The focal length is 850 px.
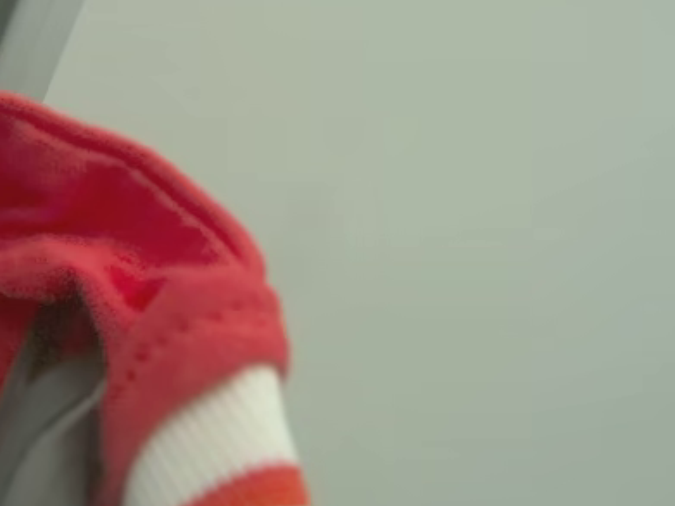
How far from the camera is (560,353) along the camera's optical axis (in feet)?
2.93

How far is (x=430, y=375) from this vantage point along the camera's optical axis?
0.80 meters

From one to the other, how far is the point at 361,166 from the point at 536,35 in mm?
177

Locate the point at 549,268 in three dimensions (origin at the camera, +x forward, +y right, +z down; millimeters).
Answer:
(838, 181, 12)

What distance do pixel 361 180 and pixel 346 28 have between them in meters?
0.12

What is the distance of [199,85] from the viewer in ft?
1.83

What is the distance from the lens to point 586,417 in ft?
3.15

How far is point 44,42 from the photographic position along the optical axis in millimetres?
484

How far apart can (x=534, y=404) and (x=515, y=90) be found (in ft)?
1.07

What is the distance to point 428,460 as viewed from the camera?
84.3 cm

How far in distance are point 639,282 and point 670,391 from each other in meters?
0.17

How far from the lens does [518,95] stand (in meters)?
0.73

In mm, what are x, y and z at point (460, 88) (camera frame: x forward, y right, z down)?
(693, 91, -127)

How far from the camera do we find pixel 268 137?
0.61 m

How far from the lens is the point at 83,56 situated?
1.645 ft

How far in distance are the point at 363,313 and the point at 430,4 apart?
0.816 feet

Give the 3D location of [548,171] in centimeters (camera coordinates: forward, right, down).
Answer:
(78.9, 17.1, -7.0)
